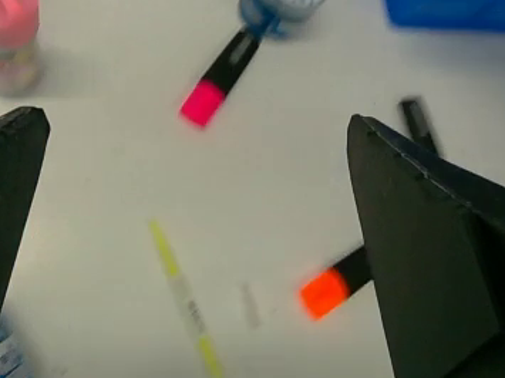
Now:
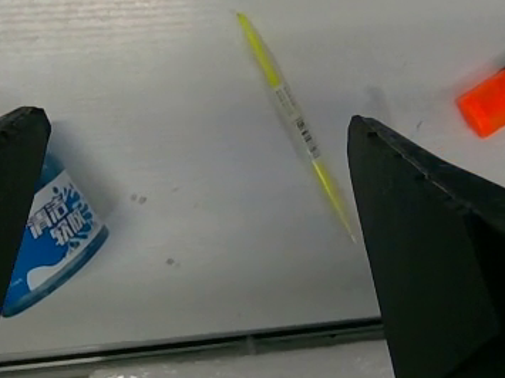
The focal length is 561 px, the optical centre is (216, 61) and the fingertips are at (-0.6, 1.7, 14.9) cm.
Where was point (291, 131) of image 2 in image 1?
[184, 312]
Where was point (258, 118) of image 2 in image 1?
[158, 301]
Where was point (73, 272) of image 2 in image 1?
out of view
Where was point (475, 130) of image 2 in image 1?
[311, 314]
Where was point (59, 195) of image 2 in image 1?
[12, 349]
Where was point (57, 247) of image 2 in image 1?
out of view
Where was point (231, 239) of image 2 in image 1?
out of view
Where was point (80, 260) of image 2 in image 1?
out of view
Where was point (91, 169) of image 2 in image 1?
[29, 340]
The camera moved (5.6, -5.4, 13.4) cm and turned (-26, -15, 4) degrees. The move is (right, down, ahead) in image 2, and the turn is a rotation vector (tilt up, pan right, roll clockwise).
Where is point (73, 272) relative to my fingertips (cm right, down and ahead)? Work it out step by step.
In image 1: out of view, so can't triangulate
Depth ≈ 26.0 cm
Right of the camera = (x - centre x) × depth / focal length = (73 - 216) × 26.0 / 561 = -6.6 cm
Down from the camera = (y - centre y) × depth / focal length = (272 - 61) × 26.0 / 561 = 9.8 cm
From the fingertips = (right, down, depth) - fingertips = (-6.6, 9.8, 26.0) - (-0.6, 1.7, 14.9) = (-6.0, 8.1, 11.1) cm
Would closing now pinch that exact spot? no
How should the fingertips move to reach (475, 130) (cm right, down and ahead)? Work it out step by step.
In image 1: (311, 314)
Lens distortion: small
Corrected for the turn = (311, 314) rotated by (26, 15, -4) degrees = (467, 40)
Parallax in y = 40 - 130 = -90 px
Pixels from centre = 40 - 61 = -21 px
Depth = (focal length × move down - pixels from centre × move ahead) / parallax = (561 × (-5.4) - (-21) × 13.4) / (-90) = (-3029.4 - (-281.4)) / (-90) = -2748 / (-90) = 30.5 cm
Right of the camera ≈ 14.3 cm
Down from the camera ≈ 3.8 cm
From the fingertips = (right, down, depth) - fingertips = (14.3, 3.8, 30.5) - (-0.6, 1.7, 14.9) = (14.9, 2.1, 15.6) cm
Would closing now pinch that exact spot? no
